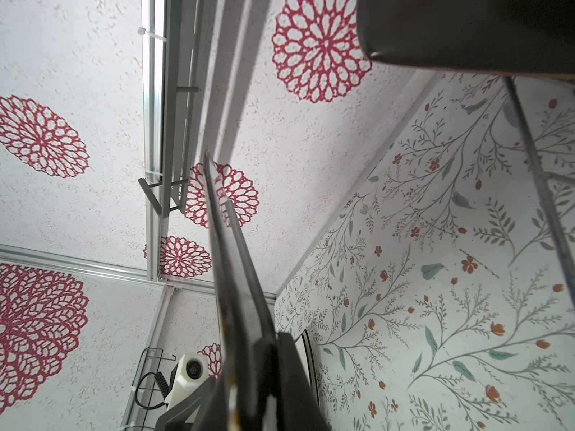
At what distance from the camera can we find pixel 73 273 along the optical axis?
2.265ft

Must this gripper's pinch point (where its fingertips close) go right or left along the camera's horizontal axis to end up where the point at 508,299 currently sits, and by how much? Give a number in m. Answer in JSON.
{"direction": "right", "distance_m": 0.214}

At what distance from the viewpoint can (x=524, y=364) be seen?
0.748 feet

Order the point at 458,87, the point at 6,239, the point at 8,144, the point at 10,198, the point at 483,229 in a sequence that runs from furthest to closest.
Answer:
the point at 6,239
the point at 10,198
the point at 8,144
the point at 458,87
the point at 483,229

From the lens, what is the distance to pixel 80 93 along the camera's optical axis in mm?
379

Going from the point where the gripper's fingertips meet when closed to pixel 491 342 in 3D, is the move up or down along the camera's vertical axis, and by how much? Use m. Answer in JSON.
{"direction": "down", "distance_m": 0.064}

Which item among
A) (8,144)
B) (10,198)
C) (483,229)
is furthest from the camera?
(10,198)

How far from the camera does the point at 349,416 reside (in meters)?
0.402

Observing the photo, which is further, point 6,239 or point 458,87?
point 6,239

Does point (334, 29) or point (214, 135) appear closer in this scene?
point (334, 29)

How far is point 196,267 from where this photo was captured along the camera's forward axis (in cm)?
76.3

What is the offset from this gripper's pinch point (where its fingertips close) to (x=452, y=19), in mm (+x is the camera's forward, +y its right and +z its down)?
(36, 95, -143)

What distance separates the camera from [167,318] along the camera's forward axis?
2.395 feet

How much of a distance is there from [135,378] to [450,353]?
70.0 cm

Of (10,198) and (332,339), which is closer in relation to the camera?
(332,339)

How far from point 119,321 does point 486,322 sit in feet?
2.708

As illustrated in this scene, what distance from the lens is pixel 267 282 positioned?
0.842 meters

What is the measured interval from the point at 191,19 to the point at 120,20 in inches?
6.47

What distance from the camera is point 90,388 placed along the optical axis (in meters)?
0.560

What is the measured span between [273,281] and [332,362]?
38.8cm

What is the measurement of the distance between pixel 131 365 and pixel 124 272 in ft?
0.847

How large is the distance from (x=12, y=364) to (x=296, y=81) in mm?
888

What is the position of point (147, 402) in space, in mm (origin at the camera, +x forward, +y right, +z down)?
(579, -352, 440)

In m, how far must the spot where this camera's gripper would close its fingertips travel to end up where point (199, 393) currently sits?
0.171

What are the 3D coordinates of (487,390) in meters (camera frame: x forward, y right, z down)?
(0.247, 0.183, 0.152)

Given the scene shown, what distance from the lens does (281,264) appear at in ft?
2.530

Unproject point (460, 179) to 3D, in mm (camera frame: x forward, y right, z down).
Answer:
(315, 207, -41)
